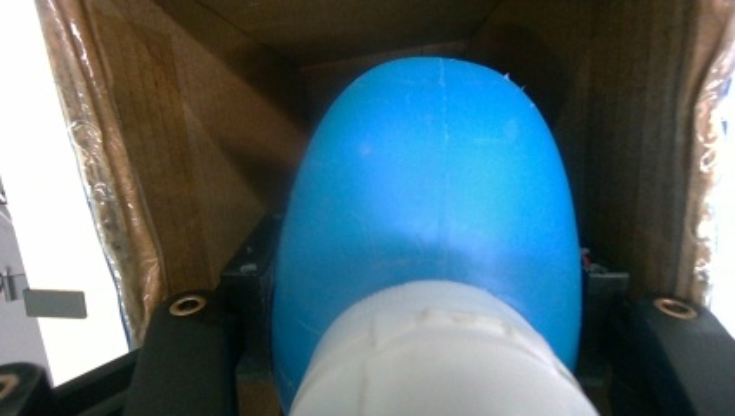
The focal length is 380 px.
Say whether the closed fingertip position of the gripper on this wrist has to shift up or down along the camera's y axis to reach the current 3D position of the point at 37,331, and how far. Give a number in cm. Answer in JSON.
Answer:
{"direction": "down", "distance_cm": 8.5}

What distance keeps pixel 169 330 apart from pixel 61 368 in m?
0.320

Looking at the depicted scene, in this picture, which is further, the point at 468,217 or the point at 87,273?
the point at 87,273

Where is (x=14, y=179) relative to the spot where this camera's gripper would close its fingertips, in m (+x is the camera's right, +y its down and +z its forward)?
(-0.252, -0.027, 0.143)

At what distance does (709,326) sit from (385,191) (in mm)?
57

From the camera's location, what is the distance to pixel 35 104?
0.244m

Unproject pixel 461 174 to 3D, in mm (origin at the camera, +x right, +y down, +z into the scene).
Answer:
(17, -6, 68)

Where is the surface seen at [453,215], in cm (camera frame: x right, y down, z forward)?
(1.5, 0.1, 6.7)

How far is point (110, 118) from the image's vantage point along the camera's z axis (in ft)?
0.212

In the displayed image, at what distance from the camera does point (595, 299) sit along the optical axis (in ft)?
0.243

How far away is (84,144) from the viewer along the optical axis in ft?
0.205

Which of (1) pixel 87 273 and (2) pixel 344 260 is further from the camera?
(1) pixel 87 273

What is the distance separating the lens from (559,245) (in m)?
0.072

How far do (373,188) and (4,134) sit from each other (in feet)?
1.005

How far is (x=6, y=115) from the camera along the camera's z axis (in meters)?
0.246

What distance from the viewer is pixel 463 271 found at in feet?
0.220

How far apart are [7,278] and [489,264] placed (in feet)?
1.159

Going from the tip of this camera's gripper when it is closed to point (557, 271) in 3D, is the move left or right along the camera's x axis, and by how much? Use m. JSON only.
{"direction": "right", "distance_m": 0.026}

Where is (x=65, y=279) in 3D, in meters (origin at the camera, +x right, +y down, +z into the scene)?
(-0.220, 0.052, 0.271)

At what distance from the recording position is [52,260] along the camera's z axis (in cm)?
26.8

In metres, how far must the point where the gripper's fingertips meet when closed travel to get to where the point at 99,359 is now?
0.293

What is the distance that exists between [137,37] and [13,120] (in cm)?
25.6

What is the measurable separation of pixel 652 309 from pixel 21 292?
372 mm

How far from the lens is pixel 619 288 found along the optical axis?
7.3 cm
